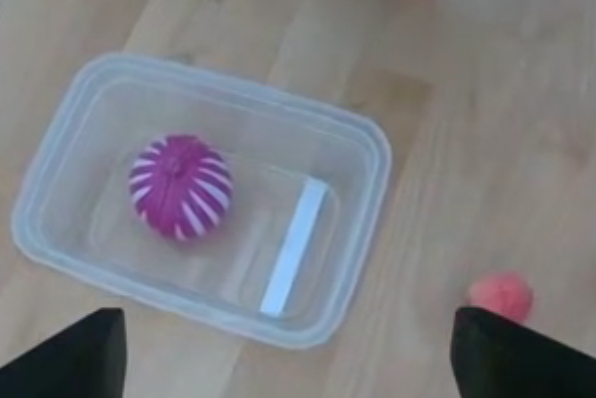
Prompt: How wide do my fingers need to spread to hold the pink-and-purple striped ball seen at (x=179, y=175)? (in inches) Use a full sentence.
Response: The pink-and-purple striped ball seen at (x=179, y=175) is approximately 2.2in in width.

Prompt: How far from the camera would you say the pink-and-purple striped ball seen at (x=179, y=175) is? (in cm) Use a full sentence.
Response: Measured from the camera, the pink-and-purple striped ball seen at (x=179, y=175) is 33.0cm away.

